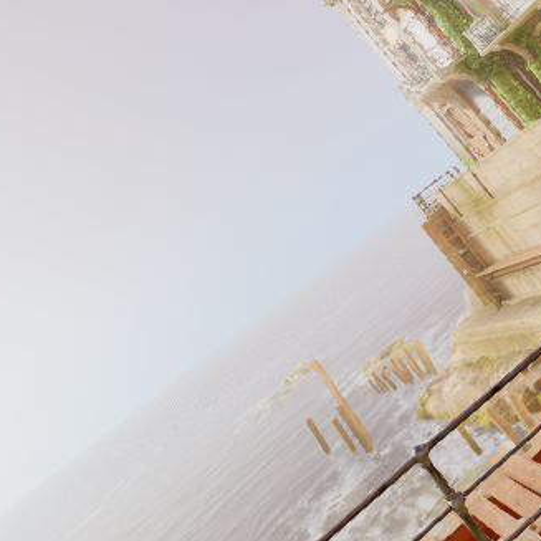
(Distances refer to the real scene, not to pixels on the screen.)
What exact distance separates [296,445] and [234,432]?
87.6ft

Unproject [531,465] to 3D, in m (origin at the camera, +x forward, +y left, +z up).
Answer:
(4.32, -2.02, -1.46)

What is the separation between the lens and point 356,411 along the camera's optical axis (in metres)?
40.8

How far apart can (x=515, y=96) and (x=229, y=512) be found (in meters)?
33.8

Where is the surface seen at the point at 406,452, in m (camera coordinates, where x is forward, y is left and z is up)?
(28.28, -6.90, -8.91)

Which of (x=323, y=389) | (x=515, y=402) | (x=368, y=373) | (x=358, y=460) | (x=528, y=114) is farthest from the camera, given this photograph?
(x=323, y=389)

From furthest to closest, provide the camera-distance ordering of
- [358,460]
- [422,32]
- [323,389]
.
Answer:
[323,389] > [358,460] > [422,32]

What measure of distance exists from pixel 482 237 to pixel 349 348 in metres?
44.6

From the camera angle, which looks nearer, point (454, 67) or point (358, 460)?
point (454, 67)

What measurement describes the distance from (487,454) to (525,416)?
5782mm

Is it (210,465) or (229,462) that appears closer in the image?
(229,462)

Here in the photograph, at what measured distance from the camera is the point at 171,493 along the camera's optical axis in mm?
62747

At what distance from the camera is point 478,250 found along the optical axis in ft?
76.6

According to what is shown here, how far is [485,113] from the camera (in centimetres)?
2471

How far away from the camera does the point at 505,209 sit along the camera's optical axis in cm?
2042

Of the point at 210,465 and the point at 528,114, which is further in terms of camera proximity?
the point at 210,465

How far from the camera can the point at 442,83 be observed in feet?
81.6

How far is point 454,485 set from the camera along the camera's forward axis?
798 inches

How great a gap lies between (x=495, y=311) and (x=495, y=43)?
1137 cm

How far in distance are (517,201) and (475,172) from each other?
194cm

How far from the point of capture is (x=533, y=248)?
20.4 m

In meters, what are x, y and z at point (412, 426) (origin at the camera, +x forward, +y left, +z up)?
(29.56, -7.62, -7.98)

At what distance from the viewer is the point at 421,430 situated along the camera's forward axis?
2766 centimetres
